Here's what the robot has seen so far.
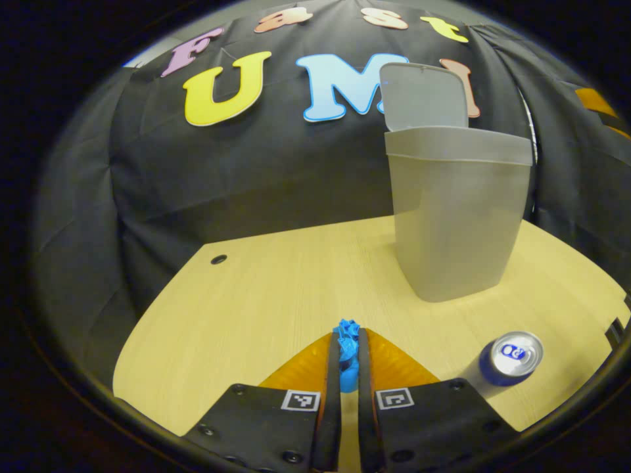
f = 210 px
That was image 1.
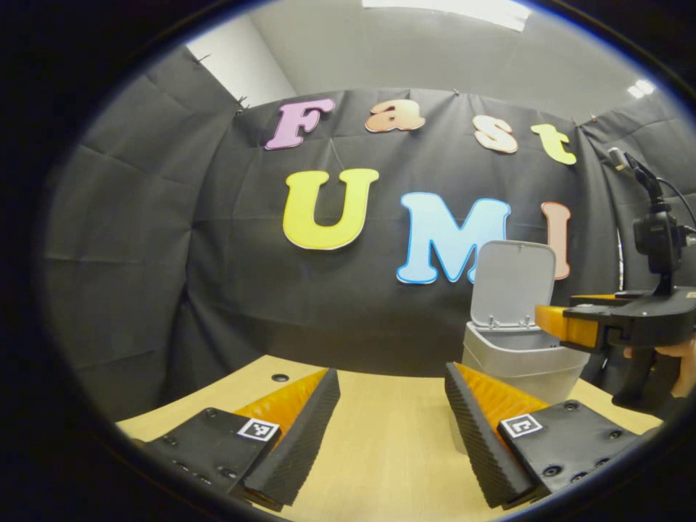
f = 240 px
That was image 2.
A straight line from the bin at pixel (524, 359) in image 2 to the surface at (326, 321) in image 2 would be sixty-three centimetres long.
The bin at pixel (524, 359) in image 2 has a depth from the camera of twenty-three centimetres.
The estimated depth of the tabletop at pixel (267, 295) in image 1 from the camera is forty-two centimetres.
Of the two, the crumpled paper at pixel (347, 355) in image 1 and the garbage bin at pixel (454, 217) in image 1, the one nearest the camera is the crumpled paper.
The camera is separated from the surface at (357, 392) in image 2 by sixty centimetres.
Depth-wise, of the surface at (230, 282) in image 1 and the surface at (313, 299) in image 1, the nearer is the surface at (313, 299) in image 1.
